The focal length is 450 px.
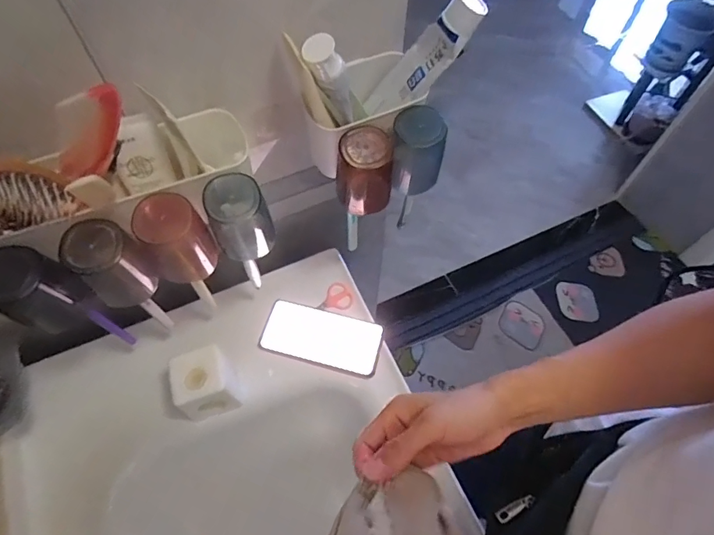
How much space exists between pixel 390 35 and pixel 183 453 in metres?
0.589

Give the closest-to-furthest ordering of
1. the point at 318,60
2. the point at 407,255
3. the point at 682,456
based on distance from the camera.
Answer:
the point at 682,456, the point at 318,60, the point at 407,255

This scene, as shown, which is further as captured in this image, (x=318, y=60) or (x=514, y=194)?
(x=514, y=194)

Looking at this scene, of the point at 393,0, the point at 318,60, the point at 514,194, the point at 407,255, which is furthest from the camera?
the point at 514,194

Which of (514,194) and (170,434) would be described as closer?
(170,434)

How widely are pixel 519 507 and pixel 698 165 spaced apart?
1.443m

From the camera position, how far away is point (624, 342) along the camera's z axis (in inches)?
14.12

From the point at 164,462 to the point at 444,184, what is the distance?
1.374m

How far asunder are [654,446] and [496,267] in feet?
4.113

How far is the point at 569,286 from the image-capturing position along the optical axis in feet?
4.927

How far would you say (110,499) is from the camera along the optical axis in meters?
0.553

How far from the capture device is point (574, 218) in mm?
1635

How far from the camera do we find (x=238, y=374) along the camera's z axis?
63.5cm

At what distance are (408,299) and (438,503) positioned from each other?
1.136m

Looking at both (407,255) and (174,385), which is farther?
(407,255)

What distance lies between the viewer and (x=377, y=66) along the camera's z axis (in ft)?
1.620

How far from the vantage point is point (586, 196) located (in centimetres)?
171.0

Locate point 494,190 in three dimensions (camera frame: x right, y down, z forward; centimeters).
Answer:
(52.8, -29.5, 171.2)

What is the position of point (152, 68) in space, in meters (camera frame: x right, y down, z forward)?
(-0.196, -0.191, 0.430)

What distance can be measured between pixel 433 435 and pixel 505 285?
128.1 centimetres

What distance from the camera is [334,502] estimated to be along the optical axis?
662 millimetres

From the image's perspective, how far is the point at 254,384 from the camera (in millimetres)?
639

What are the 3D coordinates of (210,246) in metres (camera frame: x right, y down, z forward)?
(-0.153, -0.022, 0.469)
